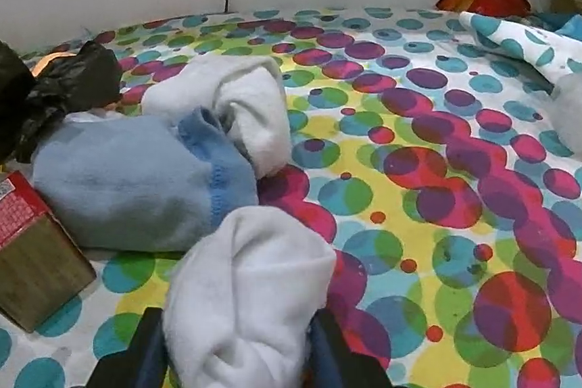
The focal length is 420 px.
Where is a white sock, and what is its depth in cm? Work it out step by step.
Position in the image: (246, 291)
Opposite edges: (168, 290), (307, 332)
Size in the image = sqrt((307 - 168)^2 + (332 - 290)^2) = 145 px
Physical size: about 3.8 cm
Distance = focal length * physical size / size in the image = 420 * 3.8 / 145 = 11.0 cm
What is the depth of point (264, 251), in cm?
10.8
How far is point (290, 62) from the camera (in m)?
0.284
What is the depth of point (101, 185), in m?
0.157
